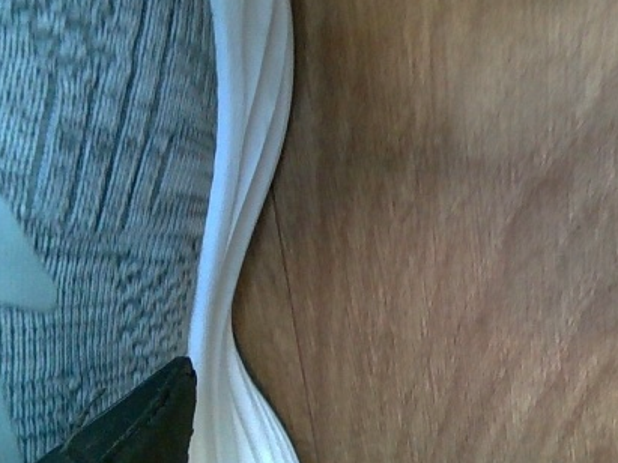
Is the grey knit sneaker seen at (103, 30) located at the right of the gripper, in this picture?
Answer:
No.
how far till the fingertips are even with the grey knit sneaker seen at (103, 30)
(in cm) Just the number.
Answer:
1.4
